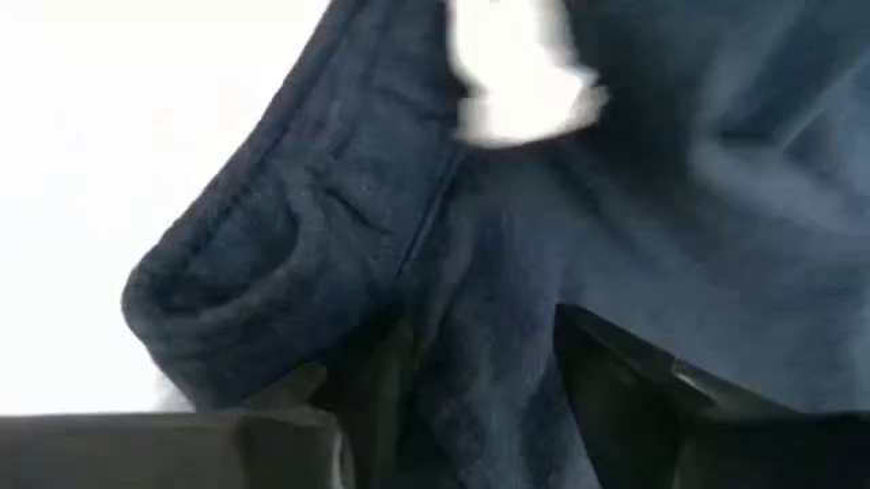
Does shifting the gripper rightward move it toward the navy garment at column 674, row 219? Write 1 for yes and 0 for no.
1
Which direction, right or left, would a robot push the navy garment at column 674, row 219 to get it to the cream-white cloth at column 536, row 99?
Left.
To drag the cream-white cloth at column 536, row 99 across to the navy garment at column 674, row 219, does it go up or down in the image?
Down.
